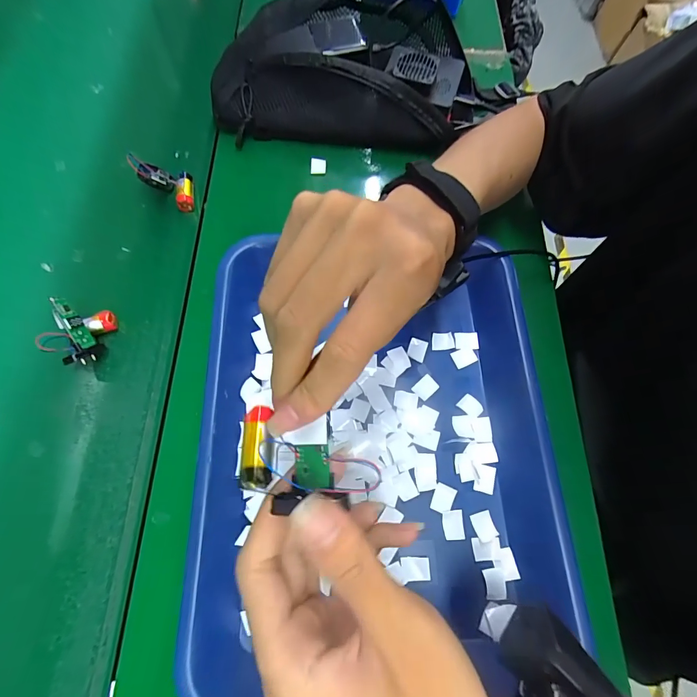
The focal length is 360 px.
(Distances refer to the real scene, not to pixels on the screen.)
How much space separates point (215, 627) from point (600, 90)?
0.456 meters

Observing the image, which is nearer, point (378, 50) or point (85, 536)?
point (85, 536)

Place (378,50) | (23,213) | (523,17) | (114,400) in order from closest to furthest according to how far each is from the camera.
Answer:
(114,400), (23,213), (378,50), (523,17)

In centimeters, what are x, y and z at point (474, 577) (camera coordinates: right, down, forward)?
(9.0, 16.3, 25.7)

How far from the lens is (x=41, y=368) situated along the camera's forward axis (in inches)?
12.01

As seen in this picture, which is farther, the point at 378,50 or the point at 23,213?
the point at 378,50

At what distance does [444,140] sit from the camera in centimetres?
38.0

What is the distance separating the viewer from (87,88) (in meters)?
0.403

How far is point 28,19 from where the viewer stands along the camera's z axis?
0.411 metres

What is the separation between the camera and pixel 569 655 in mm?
160

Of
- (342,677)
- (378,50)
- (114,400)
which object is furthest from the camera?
(378,50)

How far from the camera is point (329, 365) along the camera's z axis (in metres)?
0.138

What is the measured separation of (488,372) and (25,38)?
2.002 feet

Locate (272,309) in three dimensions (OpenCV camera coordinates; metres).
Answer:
(-0.031, -0.016, 0.148)

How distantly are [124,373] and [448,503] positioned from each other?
28.5 cm

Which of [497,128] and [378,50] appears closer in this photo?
[497,128]

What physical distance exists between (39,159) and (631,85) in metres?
0.514

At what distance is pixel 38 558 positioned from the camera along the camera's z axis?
25.9 cm

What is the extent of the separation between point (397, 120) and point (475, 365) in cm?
26.1

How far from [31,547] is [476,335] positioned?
38.2 centimetres

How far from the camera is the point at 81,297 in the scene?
0.326 m

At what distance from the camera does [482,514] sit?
0.270 meters

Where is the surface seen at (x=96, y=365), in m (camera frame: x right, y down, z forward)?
(-0.212, 0.014, 0.304)
